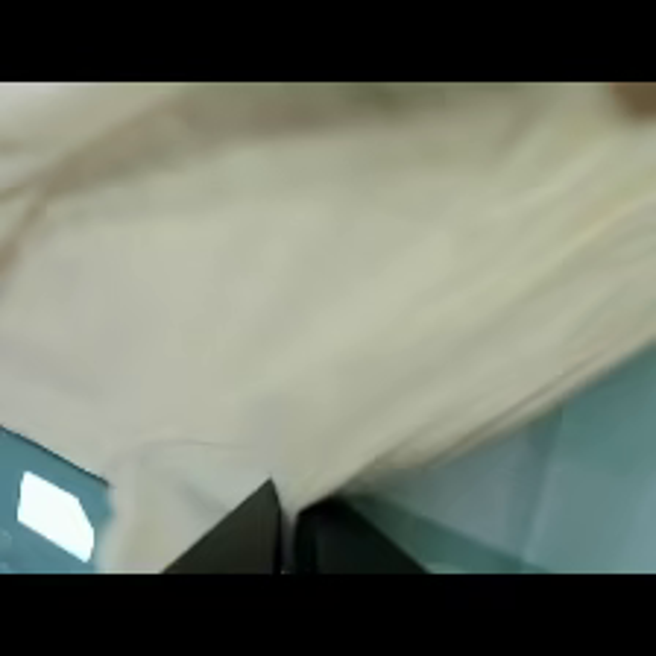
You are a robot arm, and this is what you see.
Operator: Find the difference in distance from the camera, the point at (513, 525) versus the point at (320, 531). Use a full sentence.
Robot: The point at (513, 525) sits deeper in the scene than the point at (320, 531), by 8.3 centimetres.
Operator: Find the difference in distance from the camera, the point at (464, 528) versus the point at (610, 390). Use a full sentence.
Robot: The point at (464, 528) sits deeper in the scene than the point at (610, 390), by 3.7 centimetres.
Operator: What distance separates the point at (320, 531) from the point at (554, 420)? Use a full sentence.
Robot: The distance from the point at (320, 531) to the point at (554, 420) is 10.7 centimetres.
